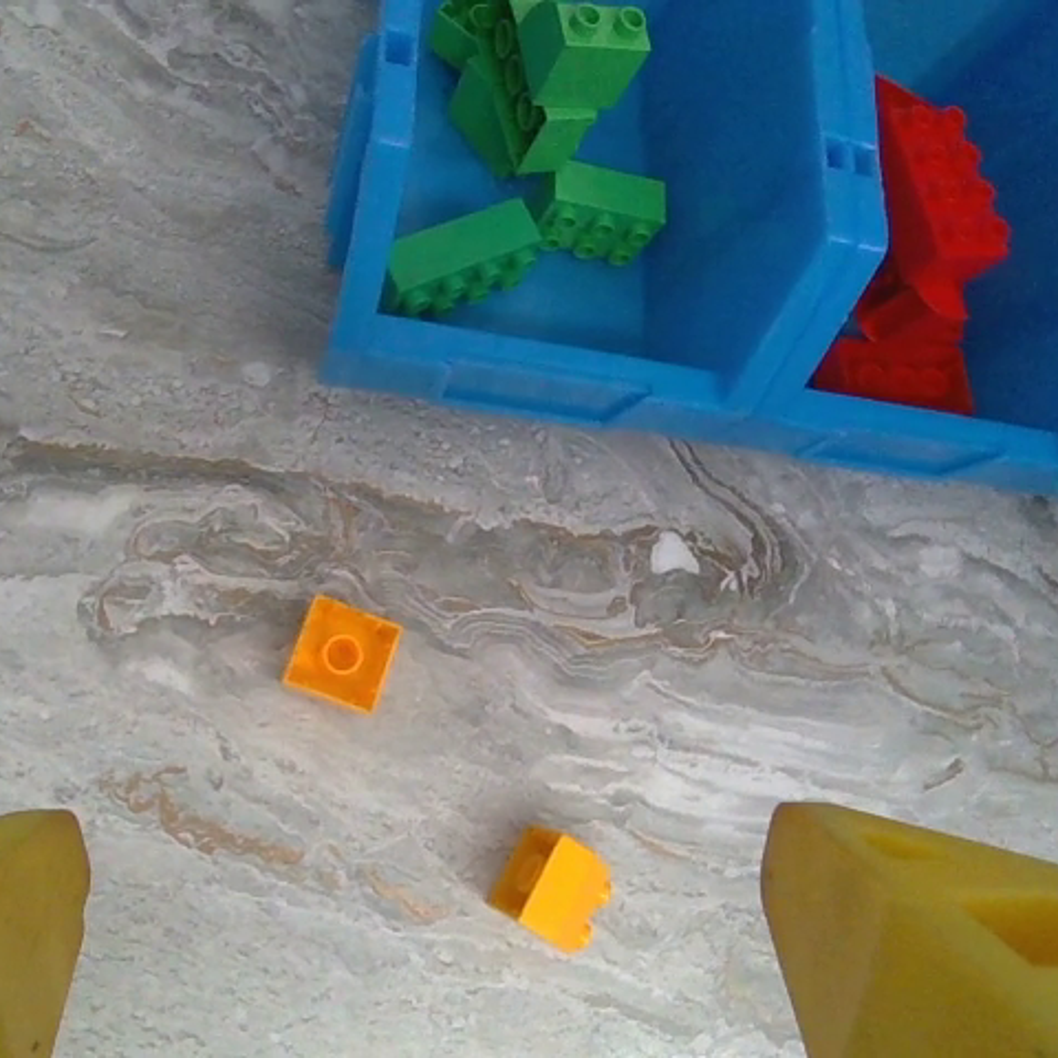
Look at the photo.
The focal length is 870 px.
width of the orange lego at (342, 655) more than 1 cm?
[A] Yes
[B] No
A
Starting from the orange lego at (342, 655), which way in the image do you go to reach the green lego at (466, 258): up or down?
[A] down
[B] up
B
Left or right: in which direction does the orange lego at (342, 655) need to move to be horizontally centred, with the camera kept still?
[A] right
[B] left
A
